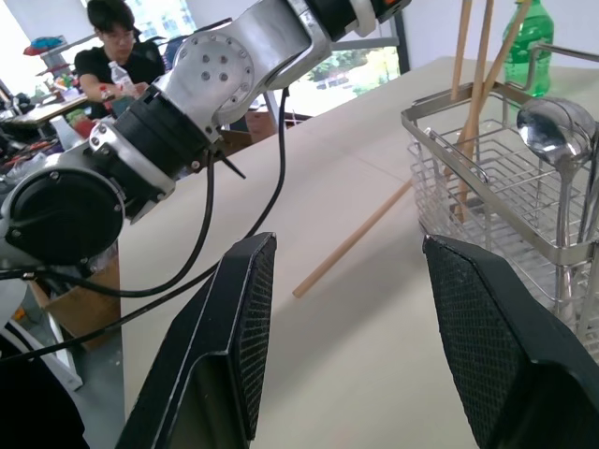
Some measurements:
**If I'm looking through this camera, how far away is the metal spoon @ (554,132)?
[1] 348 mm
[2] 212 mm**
[2] 212 mm

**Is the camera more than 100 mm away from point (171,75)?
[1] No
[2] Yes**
[2] Yes

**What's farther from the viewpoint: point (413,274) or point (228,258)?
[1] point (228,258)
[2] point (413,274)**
[2] point (413,274)

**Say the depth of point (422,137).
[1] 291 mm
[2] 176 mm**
[1] 291 mm

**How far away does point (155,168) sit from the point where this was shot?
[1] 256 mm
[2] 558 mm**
[1] 256 mm

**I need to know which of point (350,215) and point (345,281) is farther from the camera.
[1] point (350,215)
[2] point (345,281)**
[1] point (350,215)

